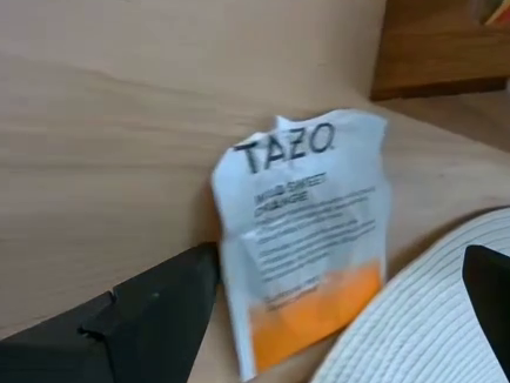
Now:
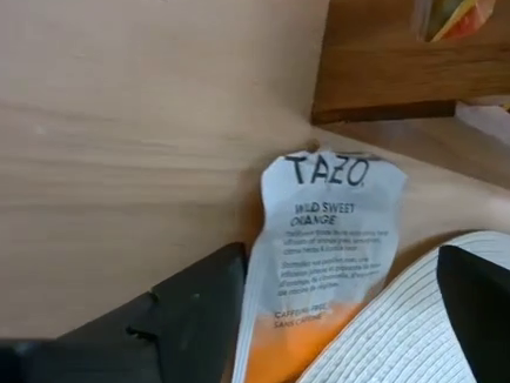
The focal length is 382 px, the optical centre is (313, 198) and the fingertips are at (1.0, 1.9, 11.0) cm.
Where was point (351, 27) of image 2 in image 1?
[409, 12]
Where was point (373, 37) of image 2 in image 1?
[429, 20]
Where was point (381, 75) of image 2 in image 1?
[436, 56]
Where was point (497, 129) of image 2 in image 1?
out of view
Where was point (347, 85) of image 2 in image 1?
[403, 65]
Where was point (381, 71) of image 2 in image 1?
[436, 51]
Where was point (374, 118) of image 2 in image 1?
[428, 94]
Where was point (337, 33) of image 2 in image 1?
[396, 18]
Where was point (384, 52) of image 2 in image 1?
[440, 34]
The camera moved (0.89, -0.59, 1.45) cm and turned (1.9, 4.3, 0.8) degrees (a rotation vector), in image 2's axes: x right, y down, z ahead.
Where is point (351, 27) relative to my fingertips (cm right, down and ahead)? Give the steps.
Same point in image 1: (409, 12)
Lens distortion: small
Without the rotation = (409, 12) rotated by (-1.9, -4.3, -0.8) degrees = (375, 29)
Shift in x = 375 - 351 = 24 px
Pixels from centre = 375 - 313 = 62 px
Depth = (focal length × move right - pixels from centre × move ahead) / shift = (382 × 0.89 - 62 × 1.45) / 24 = (339.98 - 89.9) / 24 = 250.08 / 24 = 10.4 cm
Right of the camera = (x - centre x) × depth / focal length = (351 - 313) × 10.4 / 382 = 1.0 cm
Down from the camera = (y - centre y) × depth / focal length = (27 - 198) × 10.4 / 382 = -4.7 cm
Offset = (right, down, depth) - fingertips = (1.0, -4.7, 10.4) - (1.0, 1.9, 11.0) = (0.0, -6.6, -0.6) cm
Is that point where the fingertips would close? no
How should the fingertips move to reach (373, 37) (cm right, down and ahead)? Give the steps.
Same point in image 1: (429, 20)
Lens distortion: small
Without the rotation = (429, 20) rotated by (-1.9, -4.3, -0.8) degrees = (395, 37)
Shift in x = 395 - 373 = 22 px
Pixels from centre = 395 - 313 = 82 px
Depth = (focal length × move right - pixels from centre × move ahead) / shift = (382 × 0.89 - 82 × 1.45) / 22 = (339.98 - 118.9) / 22 = 221.08 / 22 = 10.0 cm
Right of the camera = (x - centre x) × depth / focal length = (373 - 313) × 10.0 / 382 = 1.6 cm
Down from the camera = (y - centre y) × depth / focal length = (37 - 198) × 10.0 / 382 = -4.2 cm
Offset = (right, down, depth) - fingertips = (1.6, -4.2, 10.0) - (1.0, 1.9, 11.0) = (0.6, -6.1, -1.0) cm
Is that point where the fingertips would close? no
